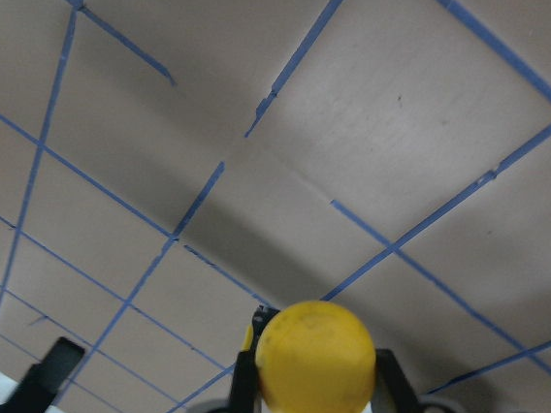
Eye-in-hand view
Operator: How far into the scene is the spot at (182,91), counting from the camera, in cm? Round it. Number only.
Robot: 55
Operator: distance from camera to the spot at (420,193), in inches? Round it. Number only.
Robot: 21
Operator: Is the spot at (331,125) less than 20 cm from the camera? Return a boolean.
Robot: False
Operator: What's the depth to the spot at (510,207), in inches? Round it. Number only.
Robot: 20
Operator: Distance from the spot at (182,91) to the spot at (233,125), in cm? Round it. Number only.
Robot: 7
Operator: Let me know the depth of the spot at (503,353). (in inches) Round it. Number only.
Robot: 25
